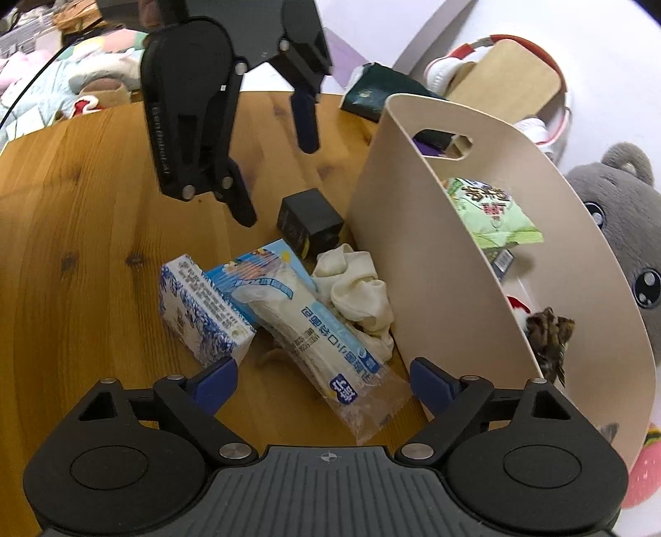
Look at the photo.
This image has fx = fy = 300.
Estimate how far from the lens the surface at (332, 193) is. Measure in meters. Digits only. 0.286
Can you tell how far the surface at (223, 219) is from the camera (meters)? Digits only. 0.239
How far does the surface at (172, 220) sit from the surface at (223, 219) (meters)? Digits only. 0.044
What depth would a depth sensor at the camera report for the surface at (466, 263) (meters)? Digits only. 0.135
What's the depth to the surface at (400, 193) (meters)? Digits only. 0.175
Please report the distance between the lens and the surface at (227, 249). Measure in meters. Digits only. 0.226
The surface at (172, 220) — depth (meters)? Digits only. 0.225
